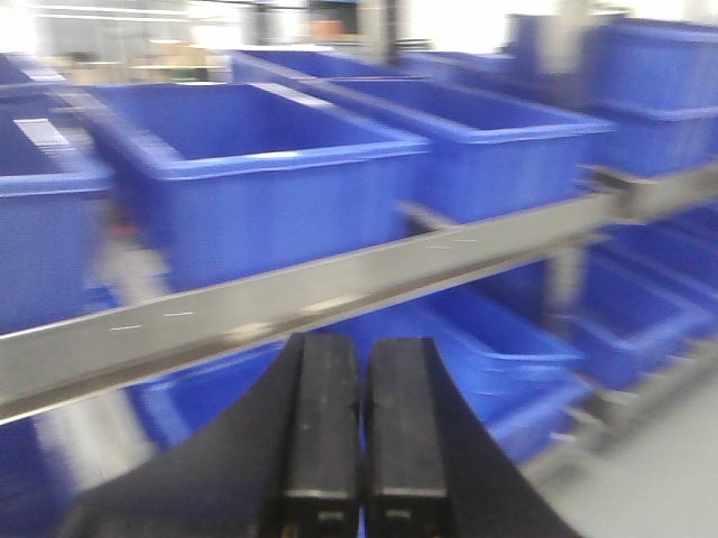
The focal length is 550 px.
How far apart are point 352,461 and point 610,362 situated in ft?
4.60

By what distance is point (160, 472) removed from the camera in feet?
0.23

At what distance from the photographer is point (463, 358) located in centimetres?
102.7

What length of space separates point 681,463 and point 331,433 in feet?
5.51

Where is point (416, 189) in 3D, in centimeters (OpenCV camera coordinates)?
(11.6, -9.3, 93.9)

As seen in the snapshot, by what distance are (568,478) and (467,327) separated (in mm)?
468

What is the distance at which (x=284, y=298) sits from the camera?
667mm

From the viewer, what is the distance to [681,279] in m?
1.62

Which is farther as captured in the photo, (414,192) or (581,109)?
(581,109)

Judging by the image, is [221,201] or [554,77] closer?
[221,201]

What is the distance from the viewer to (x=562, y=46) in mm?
1142

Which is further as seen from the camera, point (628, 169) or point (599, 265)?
point (599, 265)

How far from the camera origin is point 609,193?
107.4 cm

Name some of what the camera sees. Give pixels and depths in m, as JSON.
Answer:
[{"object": "steel rail", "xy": [338, 281], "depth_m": 0.708}]

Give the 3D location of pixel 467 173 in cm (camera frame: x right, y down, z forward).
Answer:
(18.6, -11.2, 86.6)

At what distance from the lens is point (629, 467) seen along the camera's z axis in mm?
1422

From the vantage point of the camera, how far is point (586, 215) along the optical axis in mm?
1042

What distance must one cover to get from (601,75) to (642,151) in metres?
0.18
